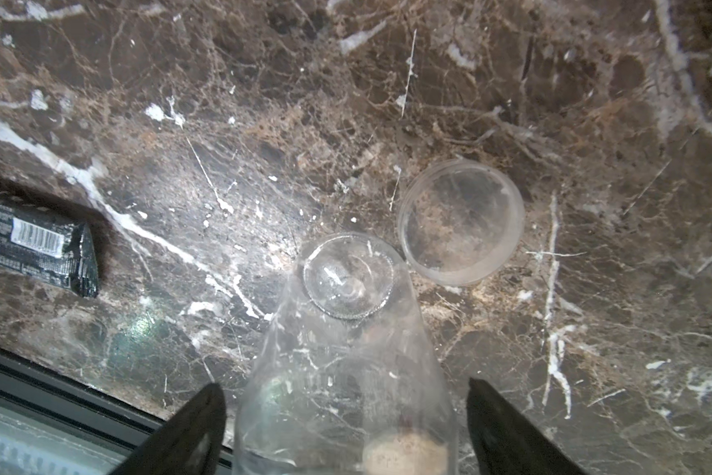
I need to center on the black packet seen at (24, 236). Shift left or right? Tell me briefly.
Easy: left.
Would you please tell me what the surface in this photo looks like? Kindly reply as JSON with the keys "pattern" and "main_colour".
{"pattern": "marble-like with pale veins", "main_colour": "brown"}
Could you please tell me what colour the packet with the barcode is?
The packet with the barcode is mostly black.
How far forward until the jaws are level with the black packet seen at (24, 236), in cm? Roughly is fine. Tell me briefly.
Estimated 8 cm.
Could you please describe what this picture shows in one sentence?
A clear, tapered piece of plastic or glass is near the dark gripper fingers at the bottom of the view, with a round translucent object beside it and a shiny packet off to the left.
